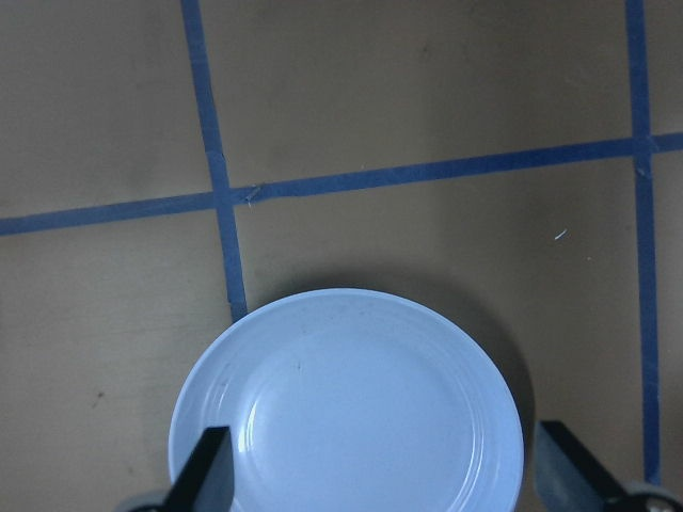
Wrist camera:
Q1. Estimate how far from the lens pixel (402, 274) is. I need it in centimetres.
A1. 28.9 cm

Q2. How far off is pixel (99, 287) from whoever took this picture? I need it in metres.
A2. 0.294 m

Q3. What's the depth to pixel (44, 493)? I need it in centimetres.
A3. 31.3 cm

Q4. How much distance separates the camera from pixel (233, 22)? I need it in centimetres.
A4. 27.1 cm

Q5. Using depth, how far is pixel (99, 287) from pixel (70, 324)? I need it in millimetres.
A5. 30 mm

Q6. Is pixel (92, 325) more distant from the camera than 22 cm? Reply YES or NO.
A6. YES

